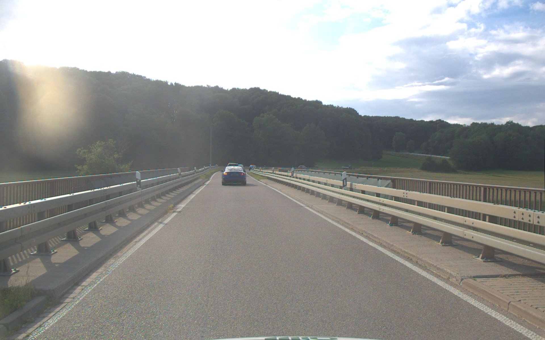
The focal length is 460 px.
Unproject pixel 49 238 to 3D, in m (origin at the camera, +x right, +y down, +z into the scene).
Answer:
(-3.62, 1.08, 7.28)

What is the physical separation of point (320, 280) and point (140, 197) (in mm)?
8978

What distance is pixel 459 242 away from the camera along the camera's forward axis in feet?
25.7

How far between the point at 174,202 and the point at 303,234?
27.9 ft

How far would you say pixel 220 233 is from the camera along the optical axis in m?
9.71

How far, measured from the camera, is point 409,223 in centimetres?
1020

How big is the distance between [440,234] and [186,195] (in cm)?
1419

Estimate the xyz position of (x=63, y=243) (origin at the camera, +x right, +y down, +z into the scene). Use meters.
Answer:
(-3.54, 1.21, 7.59)

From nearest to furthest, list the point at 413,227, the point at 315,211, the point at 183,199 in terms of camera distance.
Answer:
the point at 413,227 < the point at 315,211 < the point at 183,199

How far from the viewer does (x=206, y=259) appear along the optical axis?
707 centimetres

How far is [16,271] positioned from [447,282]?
214 inches

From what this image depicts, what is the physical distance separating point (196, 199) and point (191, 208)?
157 inches

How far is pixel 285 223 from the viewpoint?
36.8 feet

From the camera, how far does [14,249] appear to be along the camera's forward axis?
567cm

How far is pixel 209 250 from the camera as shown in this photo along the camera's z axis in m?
7.78

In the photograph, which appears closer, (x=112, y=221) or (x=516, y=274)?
(x=516, y=274)

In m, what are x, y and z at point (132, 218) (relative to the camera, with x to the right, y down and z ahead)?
(-3.55, 1.20, 11.29)

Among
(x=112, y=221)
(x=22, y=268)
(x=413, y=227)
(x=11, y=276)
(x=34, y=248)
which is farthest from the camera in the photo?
(x=112, y=221)

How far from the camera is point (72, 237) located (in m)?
8.32

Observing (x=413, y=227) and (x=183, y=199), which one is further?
(x=183, y=199)

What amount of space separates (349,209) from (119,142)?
38458 millimetres

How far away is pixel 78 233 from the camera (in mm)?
8588
